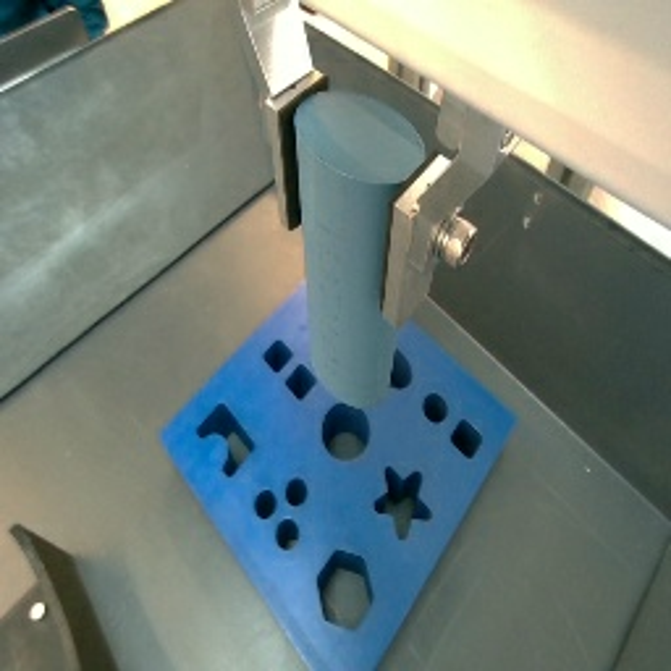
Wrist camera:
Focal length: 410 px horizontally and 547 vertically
Operator: Compared with point <501, 591>, is point <53, 294> farther from the camera?
A. No
B. Yes
Robot: B
Operator: Compared with point <494, 373>, is point <656, 302> farther from the camera?
A. No
B. Yes
Robot: A
Operator: Compared with point <224, 132>, is point <66, 541> farther from the camera?
A. Yes
B. No
Robot: B
Operator: Looking at this photo, what's the depth of point <266, 441>?
A. 36.0 cm
B. 19.2 cm
Robot: A
